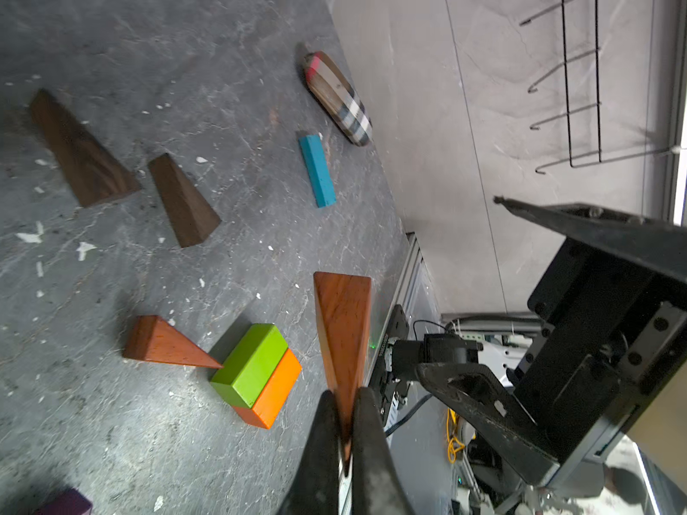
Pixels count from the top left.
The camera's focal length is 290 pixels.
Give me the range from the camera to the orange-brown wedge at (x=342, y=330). 9.4 centimeters.
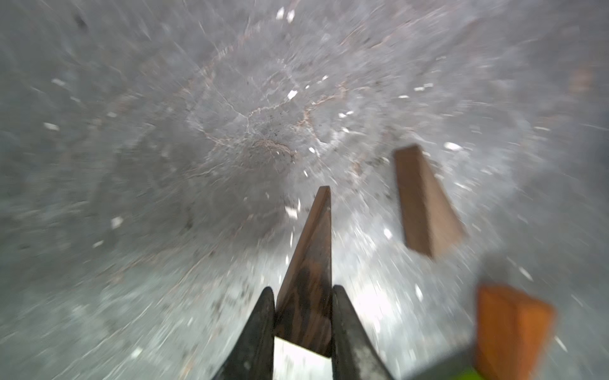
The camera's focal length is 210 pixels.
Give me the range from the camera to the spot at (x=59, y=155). 13.1 centimeters.
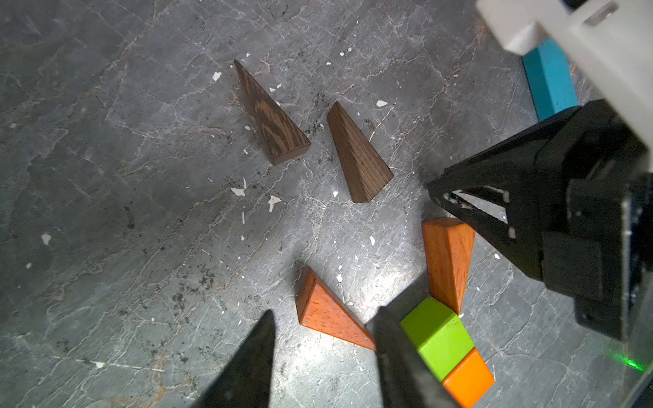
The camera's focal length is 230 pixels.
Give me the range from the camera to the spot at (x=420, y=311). 17.1 centimeters.
